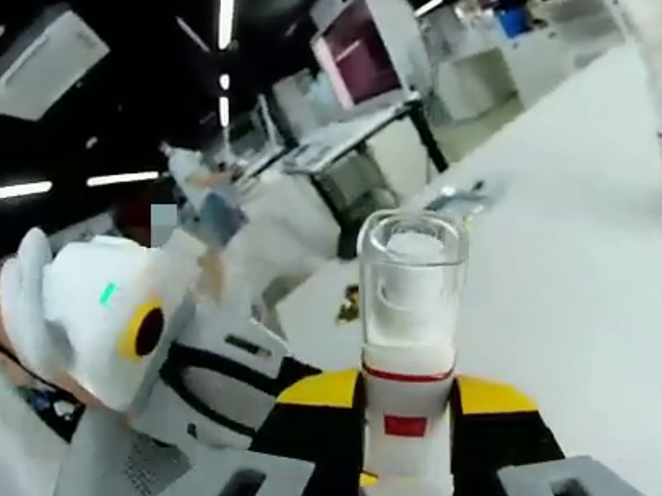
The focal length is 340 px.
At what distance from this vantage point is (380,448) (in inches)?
4.67

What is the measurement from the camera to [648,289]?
0.16 m

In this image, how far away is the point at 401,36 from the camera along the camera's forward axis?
3.33 metres

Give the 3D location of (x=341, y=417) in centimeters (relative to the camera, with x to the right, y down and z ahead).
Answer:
(0.1, 4.3, 7.9)

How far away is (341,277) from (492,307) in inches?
9.24

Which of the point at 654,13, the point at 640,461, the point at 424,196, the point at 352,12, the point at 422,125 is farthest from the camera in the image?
the point at 422,125

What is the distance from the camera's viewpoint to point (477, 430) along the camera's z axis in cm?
6.9

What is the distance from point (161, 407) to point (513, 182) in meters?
0.43

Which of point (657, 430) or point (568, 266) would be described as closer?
point (657, 430)

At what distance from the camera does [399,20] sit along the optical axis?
10.704 ft

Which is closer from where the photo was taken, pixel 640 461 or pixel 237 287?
pixel 640 461

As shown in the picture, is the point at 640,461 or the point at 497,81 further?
the point at 497,81

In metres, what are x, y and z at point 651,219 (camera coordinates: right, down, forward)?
(0.264, -0.018, 0.194)

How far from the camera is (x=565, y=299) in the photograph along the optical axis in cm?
20.9

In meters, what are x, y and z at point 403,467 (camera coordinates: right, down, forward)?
(0.025, 0.095, 0.124)

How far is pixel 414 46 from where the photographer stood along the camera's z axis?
333.1 centimetres

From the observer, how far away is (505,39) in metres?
2.15

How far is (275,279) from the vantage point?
155.8 cm

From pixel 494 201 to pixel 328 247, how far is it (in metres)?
1.40

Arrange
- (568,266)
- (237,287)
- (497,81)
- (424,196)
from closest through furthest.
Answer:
(568,266) → (424,196) → (237,287) → (497,81)

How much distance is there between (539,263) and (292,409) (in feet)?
0.84

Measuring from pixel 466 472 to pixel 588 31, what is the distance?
208.8 cm

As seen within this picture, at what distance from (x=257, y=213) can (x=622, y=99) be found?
1.59m
